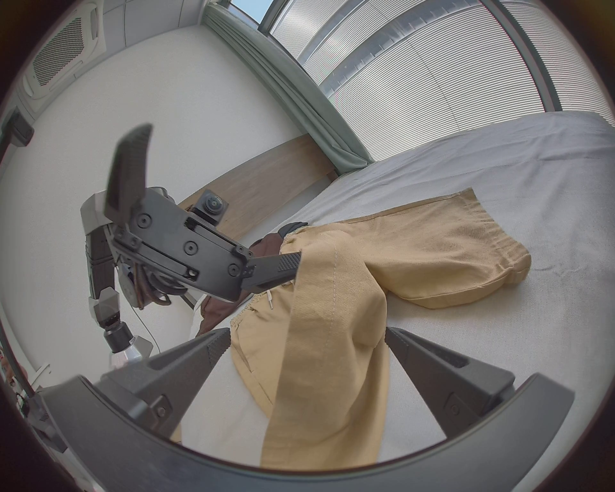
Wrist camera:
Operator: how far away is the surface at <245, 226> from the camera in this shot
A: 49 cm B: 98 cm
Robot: B
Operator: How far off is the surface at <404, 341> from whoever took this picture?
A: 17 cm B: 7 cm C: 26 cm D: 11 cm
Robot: B
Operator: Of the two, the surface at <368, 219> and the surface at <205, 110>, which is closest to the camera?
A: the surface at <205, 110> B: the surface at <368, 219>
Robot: B
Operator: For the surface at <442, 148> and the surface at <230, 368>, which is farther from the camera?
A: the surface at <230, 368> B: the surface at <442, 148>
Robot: B
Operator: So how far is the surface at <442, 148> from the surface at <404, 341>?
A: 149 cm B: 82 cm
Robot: B
